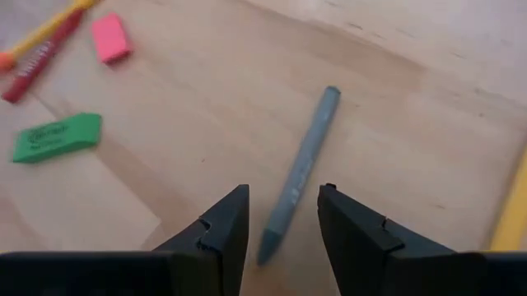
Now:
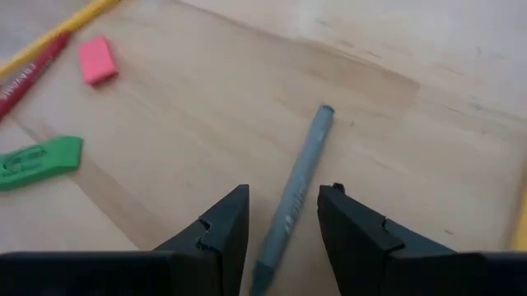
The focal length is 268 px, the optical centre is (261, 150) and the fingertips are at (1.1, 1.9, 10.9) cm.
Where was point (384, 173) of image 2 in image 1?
[386, 153]
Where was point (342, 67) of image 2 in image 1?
[351, 49]
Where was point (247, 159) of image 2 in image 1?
[256, 137]
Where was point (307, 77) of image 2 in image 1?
[315, 59]
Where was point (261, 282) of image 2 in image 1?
[268, 246]
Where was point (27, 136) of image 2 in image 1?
[48, 112]
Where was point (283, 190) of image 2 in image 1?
[291, 165]
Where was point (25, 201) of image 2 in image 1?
[50, 172]
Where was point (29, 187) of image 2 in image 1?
[52, 160]
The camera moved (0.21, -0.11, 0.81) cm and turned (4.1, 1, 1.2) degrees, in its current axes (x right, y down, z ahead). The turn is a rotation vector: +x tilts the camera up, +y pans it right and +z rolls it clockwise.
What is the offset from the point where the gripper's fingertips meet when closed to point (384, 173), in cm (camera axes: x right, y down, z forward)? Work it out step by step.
In image 1: (386, 153)
Lens distortion: small
With the camera's turn undone = (386, 153) rotated by (-4.1, -1, -1.2) degrees = (381, 170)
Shift in x = 381 - 384 = -3 px, too small to triangulate
Depth: about 10.9 cm
Right of the camera = (x - centre x) * depth / focal length = (384 - 261) * 10.9 / 268 = 5.0 cm
Down from the camera = (y - centre y) * depth / focal length = (173 - 150) * 10.9 / 268 = 0.9 cm
Offset = (right, down, depth) - fingertips = (5.0, 0.9, 10.9) - (1.1, 1.9, 10.9) = (3.9, -1.0, 0.0) cm
Would closing now pinch that exact spot? maybe
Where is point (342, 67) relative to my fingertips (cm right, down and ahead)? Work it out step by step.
In image 1: (351, 49)
Lens distortion: small
With the camera's turn undone = (351, 49) rotated by (-4.1, -1, -1.2) degrees = (342, 69)
Shift in y = 69 - 67 = 2 px, too small to triangulate
Depth: about 14.1 cm
Right of the camera = (x - centre x) * depth / focal length = (342 - 261) * 14.1 / 268 = 4.3 cm
Down from the camera = (y - centre y) * depth / focal length = (67 - 150) * 14.1 / 268 = -4.4 cm
Offset = (right, down, depth) - fingertips = (4.3, -4.4, 14.1) - (1.1, 1.9, 10.9) = (3.2, -6.3, 3.2) cm
Would closing now pinch that exact spot? no
